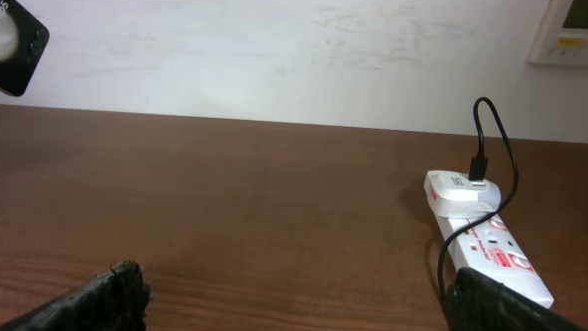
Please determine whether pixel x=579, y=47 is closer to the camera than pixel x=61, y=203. no
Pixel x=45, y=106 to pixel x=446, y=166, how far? 77.8 cm
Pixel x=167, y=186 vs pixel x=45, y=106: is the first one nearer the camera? yes
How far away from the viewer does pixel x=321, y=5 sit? 51.7 cm
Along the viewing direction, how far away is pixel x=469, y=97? 56.7 cm
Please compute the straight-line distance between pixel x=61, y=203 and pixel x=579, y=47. 78.2 cm
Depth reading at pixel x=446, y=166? 49.4 cm
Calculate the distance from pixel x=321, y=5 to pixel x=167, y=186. 36.9 cm
